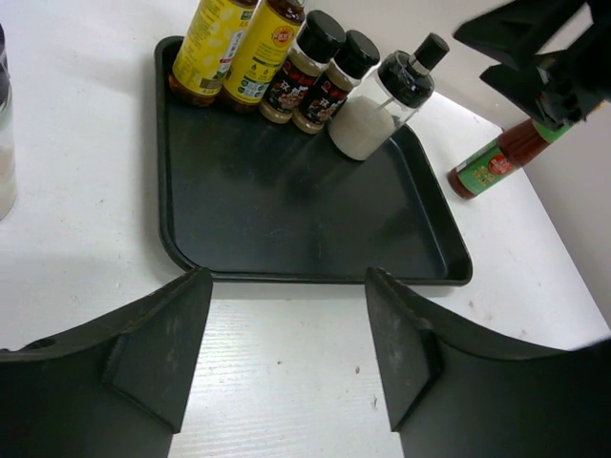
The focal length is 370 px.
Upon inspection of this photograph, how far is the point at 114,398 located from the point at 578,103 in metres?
0.337

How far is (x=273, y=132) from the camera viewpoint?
0.379 metres

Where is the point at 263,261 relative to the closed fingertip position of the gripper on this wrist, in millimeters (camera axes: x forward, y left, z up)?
(144, 23, -5)

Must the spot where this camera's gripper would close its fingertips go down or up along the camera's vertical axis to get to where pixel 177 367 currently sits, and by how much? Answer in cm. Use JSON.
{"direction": "down", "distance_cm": 2.3}

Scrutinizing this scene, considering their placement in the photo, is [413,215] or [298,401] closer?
[298,401]

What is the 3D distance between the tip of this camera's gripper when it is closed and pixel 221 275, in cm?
10.8

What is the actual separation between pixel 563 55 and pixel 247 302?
0.272 m

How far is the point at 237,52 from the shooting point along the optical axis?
318 millimetres

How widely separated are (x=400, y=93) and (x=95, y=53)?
272 millimetres

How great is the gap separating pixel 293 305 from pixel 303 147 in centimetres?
18.0

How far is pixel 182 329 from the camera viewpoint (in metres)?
0.115

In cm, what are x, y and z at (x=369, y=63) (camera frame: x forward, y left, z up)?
(34.4, -6.6, 15.9)

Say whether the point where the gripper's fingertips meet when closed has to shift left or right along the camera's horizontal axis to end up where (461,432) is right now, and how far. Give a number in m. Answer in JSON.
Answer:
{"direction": "right", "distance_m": 0.034}

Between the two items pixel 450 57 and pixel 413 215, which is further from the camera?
pixel 450 57

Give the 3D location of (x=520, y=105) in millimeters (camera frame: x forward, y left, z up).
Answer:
(317, -191, 111)

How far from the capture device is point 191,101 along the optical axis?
32.7 centimetres

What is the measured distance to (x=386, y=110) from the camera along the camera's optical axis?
0.374m

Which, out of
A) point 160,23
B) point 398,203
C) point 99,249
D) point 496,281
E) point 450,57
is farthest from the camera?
point 450,57

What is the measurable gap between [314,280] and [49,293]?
6.84 inches

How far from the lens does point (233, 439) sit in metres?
0.221

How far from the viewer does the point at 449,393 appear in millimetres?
68

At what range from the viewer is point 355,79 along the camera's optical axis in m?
0.358

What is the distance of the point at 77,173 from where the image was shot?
0.248m

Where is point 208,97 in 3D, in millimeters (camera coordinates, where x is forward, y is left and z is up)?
(330, 80, 122)

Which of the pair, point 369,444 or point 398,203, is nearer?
point 369,444

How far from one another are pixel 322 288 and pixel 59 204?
7.87 inches

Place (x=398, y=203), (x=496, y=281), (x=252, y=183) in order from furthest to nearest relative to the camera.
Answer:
(x=496, y=281) → (x=398, y=203) → (x=252, y=183)
